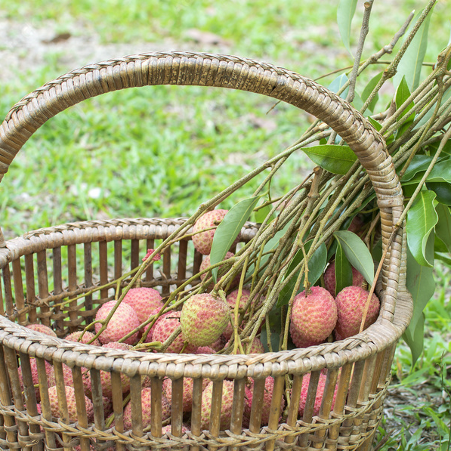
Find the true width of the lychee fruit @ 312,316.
~2.9 cm
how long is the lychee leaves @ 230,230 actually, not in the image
~5.6 cm
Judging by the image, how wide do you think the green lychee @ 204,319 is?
~3.3 cm
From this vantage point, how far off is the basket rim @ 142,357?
~51.1 cm
